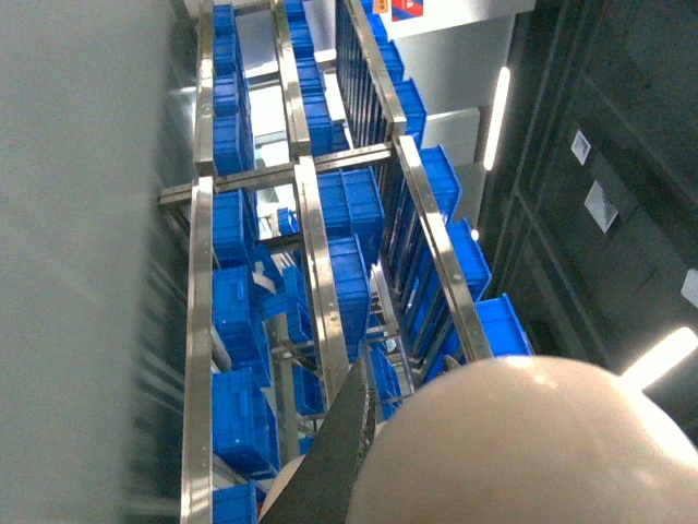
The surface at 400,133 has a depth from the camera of 2508mm.
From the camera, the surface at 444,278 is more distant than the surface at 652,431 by 1843mm.
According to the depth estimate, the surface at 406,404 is 88mm from the camera.
